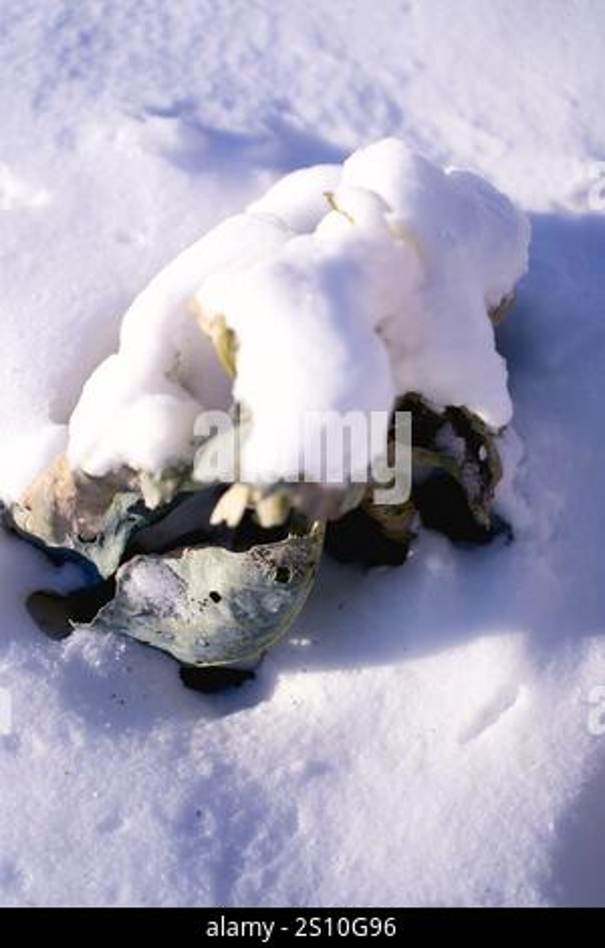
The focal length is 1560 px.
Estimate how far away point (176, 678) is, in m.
1.070
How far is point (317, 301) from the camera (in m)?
0.870
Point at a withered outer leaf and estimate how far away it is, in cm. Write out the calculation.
Pixel: (214, 600)
Endpoints: (77, 626), (313, 577)
Span in the image = sqrt((313 - 77)^2 + (626 - 577)^2) = 241 px
True span: about 15.9 cm
Depth = focal length * true span / span in the image = 1560 * 15.9 / 241 = 102.9 cm
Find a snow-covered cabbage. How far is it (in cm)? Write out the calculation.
Pixel: (315, 313)
Endpoints: (69, 434), (525, 220)
Span in the image = sqrt((525 - 69)^2 + (434 - 220)^2) = 504 px
True span: about 30.2 cm
Depth = focal length * true span / span in the image = 1560 * 30.2 / 504 = 93.5 cm
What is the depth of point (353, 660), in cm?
104.3
